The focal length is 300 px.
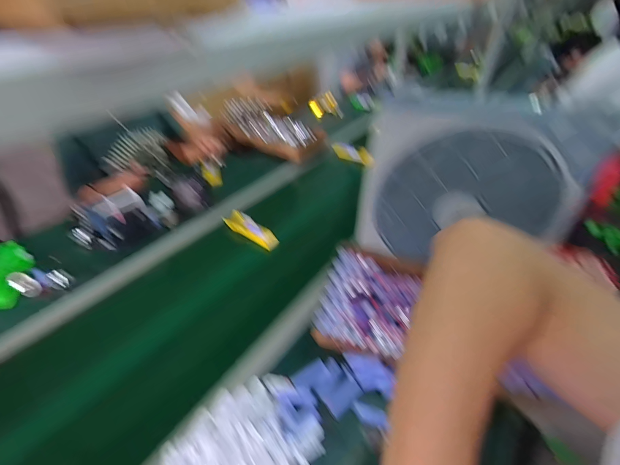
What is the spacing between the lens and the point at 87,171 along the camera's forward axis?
1027mm

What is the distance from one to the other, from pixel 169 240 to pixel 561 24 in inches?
102.72

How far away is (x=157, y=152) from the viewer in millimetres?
1200

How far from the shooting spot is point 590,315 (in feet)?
0.723

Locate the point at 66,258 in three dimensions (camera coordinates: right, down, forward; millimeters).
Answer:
(-678, 71, 840)

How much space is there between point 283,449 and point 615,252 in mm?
1637

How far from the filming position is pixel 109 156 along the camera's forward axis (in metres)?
1.060

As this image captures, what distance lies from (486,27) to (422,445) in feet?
6.792

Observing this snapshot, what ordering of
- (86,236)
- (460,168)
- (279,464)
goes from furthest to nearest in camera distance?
(86,236) > (460,168) > (279,464)

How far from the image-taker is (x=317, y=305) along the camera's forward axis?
591 mm

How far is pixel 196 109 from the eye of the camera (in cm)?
163.2

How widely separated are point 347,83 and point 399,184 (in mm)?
1677

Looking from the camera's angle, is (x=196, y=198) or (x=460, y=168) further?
(x=196, y=198)

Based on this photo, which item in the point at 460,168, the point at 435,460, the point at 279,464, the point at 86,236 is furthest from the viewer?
the point at 86,236

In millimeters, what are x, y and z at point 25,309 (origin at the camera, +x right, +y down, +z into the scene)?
(-659, 179, 702)

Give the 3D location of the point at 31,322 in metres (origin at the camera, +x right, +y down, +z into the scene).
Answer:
(-0.626, 0.203, 0.679)

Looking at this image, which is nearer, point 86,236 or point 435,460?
point 435,460

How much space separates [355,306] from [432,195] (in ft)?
0.837

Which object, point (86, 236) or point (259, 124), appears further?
point (259, 124)

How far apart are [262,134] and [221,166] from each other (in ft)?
0.815

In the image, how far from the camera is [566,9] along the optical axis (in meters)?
1.806

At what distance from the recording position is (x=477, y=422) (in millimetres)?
200

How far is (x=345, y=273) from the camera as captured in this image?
64.0 centimetres
